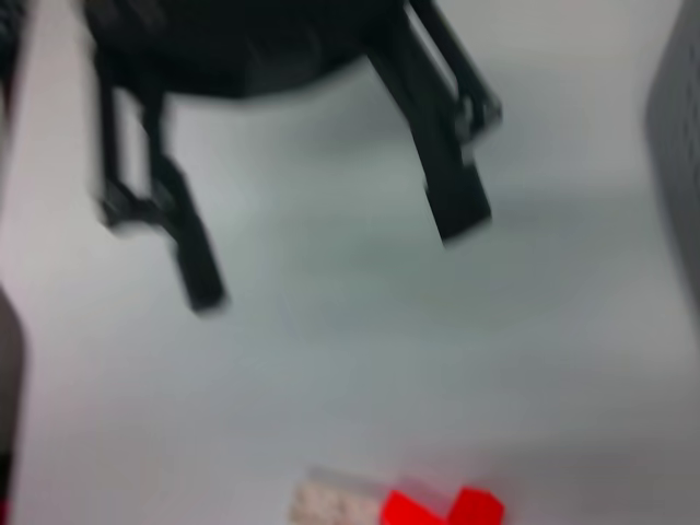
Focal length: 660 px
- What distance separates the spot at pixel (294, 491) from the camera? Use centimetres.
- That's 23.4cm.
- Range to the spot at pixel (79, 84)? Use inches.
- Roughly 13.0in.
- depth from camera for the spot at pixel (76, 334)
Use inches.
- 10.5in from the camera.
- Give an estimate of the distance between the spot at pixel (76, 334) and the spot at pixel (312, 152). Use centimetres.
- That's roughly 12.7cm.
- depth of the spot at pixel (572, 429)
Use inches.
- Estimated at 9.5in.
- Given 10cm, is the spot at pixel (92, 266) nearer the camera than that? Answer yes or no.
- No
